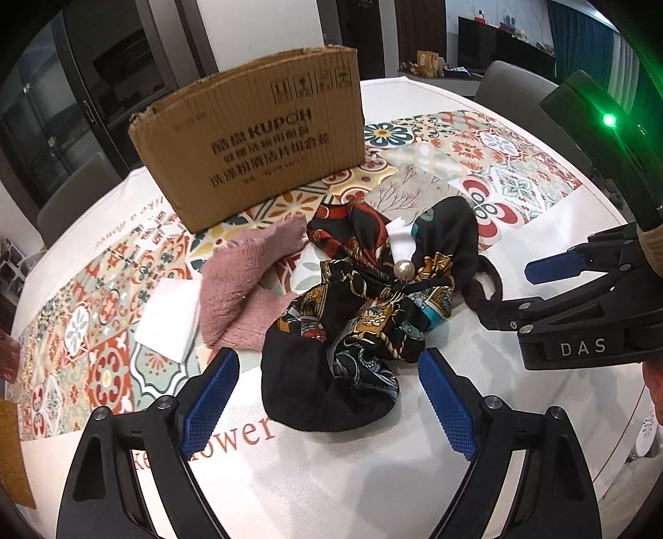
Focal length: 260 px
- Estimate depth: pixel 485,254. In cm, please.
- approximately 20.4 cm
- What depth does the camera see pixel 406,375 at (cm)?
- approximately 16.3 cm
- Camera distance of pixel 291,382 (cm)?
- approximately 13.5 cm
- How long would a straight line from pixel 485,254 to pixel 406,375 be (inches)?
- approximately 5.3 in
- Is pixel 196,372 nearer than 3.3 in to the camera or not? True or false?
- false
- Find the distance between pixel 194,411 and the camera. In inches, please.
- approximately 2.7 in
